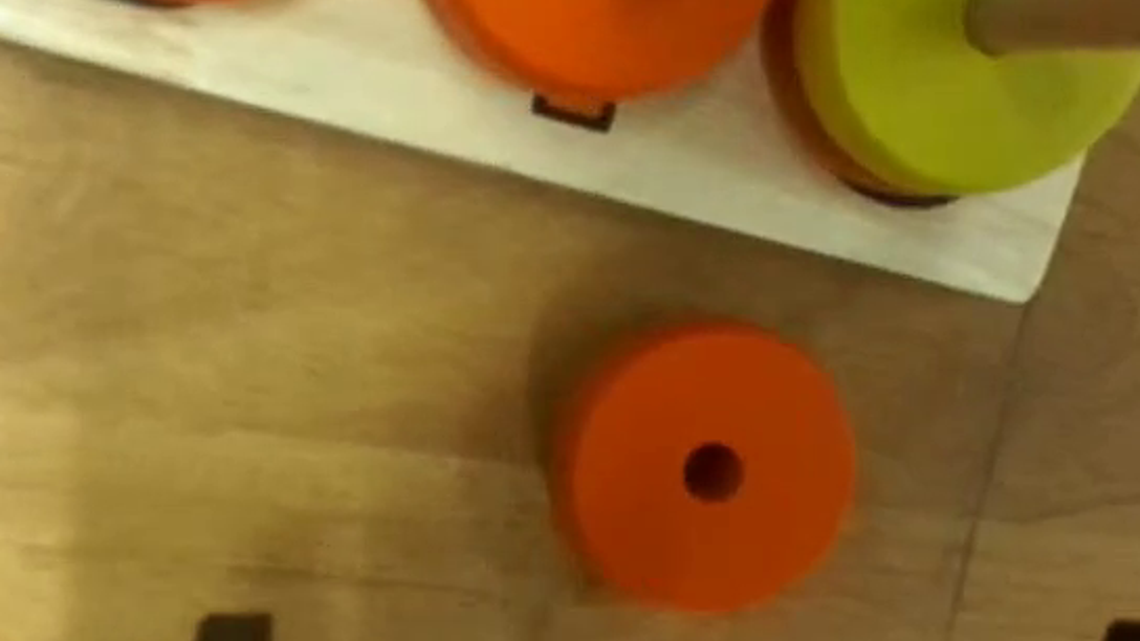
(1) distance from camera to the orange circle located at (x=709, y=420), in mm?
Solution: Roughly 184 millimetres.
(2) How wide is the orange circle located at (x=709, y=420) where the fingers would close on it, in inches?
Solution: Around 1.5 inches, I'd say.
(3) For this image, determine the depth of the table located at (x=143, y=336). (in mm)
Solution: That's 185 millimetres.
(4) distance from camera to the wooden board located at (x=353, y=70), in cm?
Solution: The wooden board located at (x=353, y=70) sits about 16.8 centimetres away.
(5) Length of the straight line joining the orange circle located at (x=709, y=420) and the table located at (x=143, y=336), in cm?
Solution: That's roughly 6.9 centimetres.
